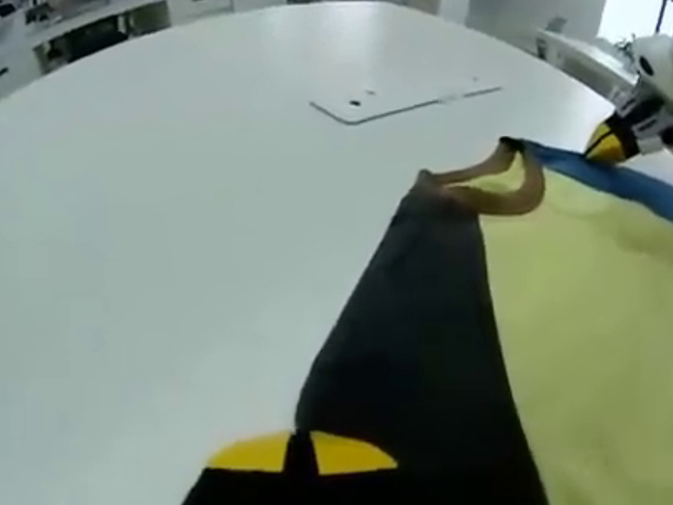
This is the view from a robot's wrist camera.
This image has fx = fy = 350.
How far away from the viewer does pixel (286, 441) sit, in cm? Pixel (286, 441) sits about 9.5cm away.
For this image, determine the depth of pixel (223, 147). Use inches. Maybe 9.9in.
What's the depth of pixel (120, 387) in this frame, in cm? Close to 12.5cm.
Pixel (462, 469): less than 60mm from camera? no
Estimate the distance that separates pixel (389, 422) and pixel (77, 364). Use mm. About 146mm.
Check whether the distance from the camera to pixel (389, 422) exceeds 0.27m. no
